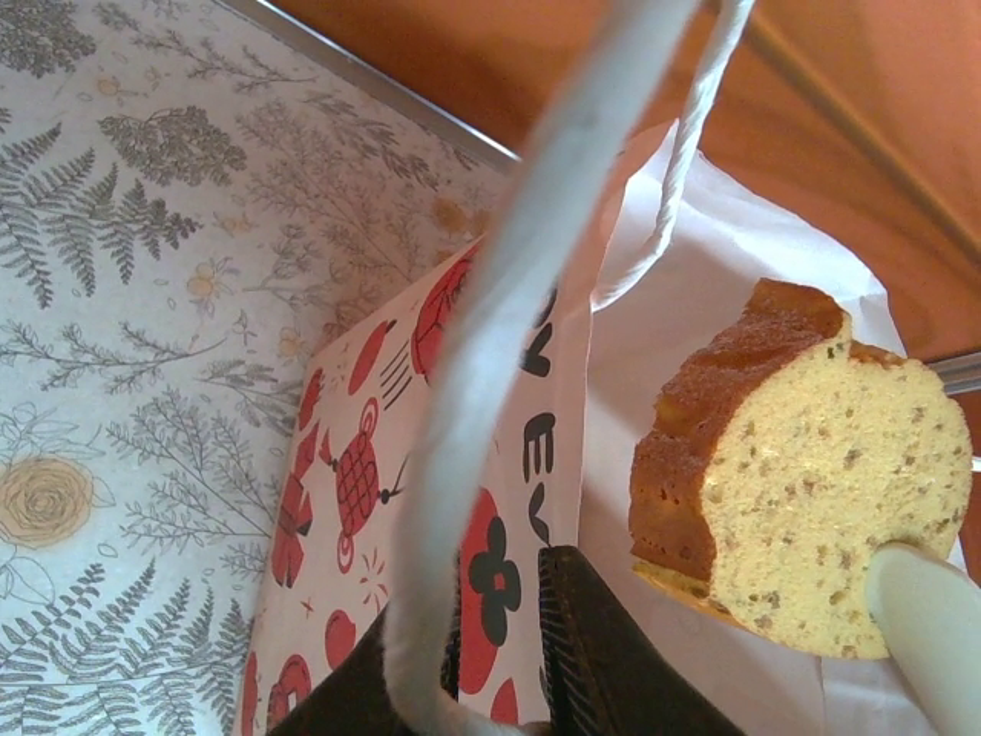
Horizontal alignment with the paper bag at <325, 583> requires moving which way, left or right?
The paper bag at <325, 583>? left.

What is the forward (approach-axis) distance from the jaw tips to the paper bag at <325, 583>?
Roughly 10.2 cm.

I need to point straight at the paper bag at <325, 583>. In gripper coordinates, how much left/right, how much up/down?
It's 6.8 cm to the left and 11.0 cm down in the gripper's frame.

